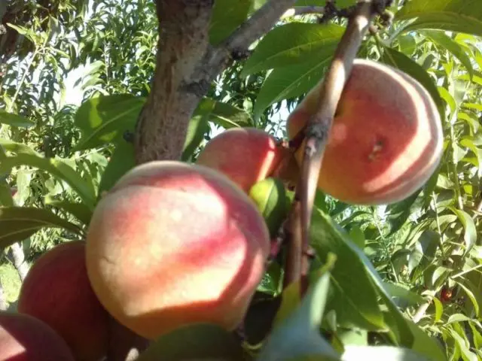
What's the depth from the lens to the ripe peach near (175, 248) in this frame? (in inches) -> 15.5
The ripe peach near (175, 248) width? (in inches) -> 2.9
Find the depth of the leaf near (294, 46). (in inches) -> 22.9
